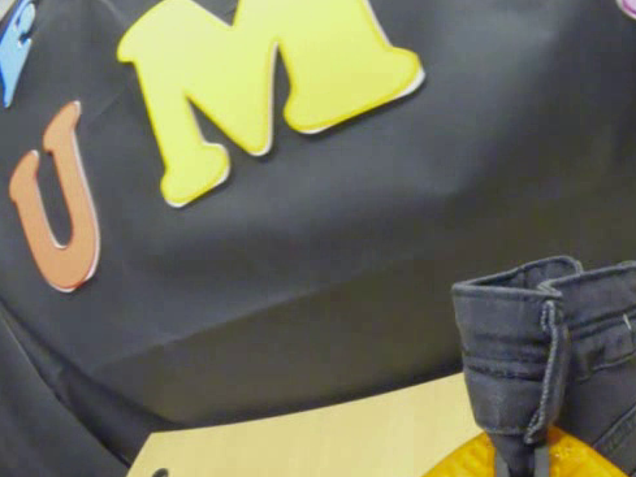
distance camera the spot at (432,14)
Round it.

0.37 m

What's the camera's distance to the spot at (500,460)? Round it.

0.10 m

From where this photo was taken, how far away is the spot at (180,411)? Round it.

0.75 m

